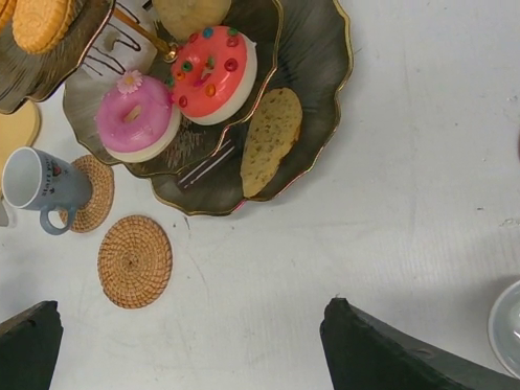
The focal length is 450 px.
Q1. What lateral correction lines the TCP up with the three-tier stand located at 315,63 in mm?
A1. Right: 108 mm

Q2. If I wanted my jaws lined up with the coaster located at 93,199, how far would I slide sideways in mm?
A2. Left: 124 mm

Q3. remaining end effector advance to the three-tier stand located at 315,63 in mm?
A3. 303 mm

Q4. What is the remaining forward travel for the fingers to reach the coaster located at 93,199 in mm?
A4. 329 mm

